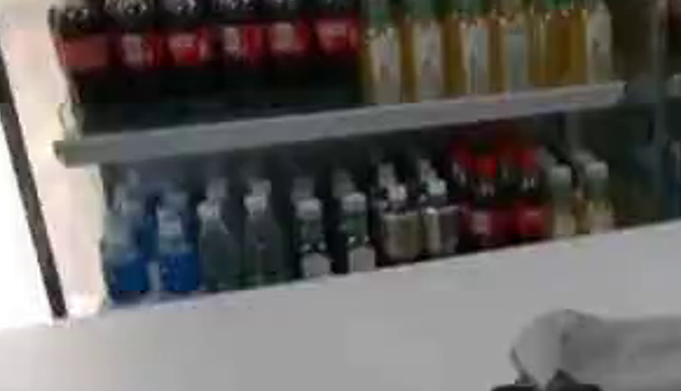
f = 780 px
How far does the camera sit from point (382, 195) in feet?
Answer: 4.3
How far into the scene is point (134, 385), counting from the camera in feet?
Answer: 1.4
How far is point (277, 50) from where the picture was taken in feet?
Answer: 4.0
Compared with point (172, 345), is point (333, 141) closer to the camera? Return a boolean.
Answer: False
Looking at this photo, what's the depth of point (90, 94) in feet?
Answer: 4.0
How far away does point (560, 55) sit from the point where this was shot in feet?
Answer: 4.1
